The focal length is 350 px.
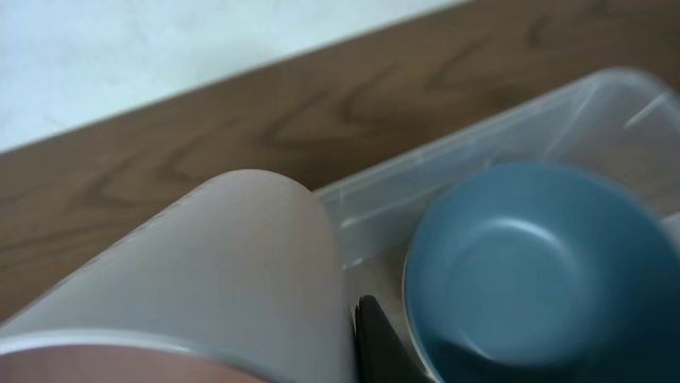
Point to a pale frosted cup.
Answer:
[213,278]

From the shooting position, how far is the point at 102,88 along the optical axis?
0.372 metres

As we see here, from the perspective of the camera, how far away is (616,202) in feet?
0.733

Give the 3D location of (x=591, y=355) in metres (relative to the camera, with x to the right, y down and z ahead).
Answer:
(0.170, 0.112, 0.234)

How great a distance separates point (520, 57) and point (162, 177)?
1.399ft

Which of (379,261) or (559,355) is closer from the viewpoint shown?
(559,355)

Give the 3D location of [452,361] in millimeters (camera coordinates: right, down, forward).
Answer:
(75, 115, 235)

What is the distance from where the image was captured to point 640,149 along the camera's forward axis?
239mm

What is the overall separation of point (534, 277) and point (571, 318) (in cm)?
3.6

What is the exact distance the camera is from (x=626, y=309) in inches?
9.00

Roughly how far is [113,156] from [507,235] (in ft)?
1.367

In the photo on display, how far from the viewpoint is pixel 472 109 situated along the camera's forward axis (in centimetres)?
37.5

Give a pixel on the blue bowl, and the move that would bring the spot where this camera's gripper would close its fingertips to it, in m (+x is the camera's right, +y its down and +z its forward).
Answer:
[531, 265], offset (0.149, 0.023, 0.173)

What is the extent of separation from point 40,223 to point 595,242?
0.518 metres

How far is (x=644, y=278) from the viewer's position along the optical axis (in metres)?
0.220

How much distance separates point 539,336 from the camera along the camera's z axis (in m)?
0.250

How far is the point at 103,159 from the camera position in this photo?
0.390m

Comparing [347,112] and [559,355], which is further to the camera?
[347,112]

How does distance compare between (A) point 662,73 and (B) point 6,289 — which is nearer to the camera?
(B) point 6,289
